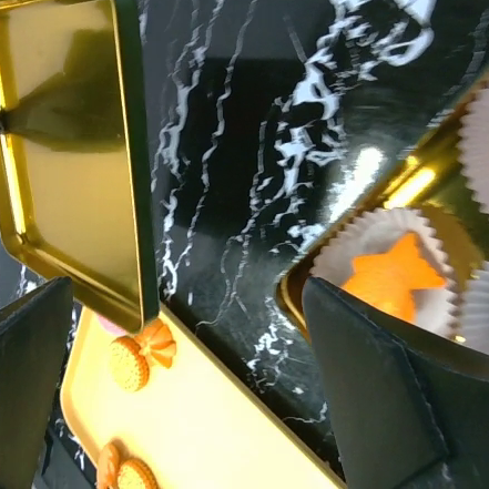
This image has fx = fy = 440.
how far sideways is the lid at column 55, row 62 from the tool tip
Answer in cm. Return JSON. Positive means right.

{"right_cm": -7.4}

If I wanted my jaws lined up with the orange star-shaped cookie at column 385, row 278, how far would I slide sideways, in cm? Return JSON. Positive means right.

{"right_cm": 9.4}

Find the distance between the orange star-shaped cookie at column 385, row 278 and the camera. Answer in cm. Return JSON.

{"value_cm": 20.7}

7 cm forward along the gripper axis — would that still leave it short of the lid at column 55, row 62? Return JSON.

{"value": true}

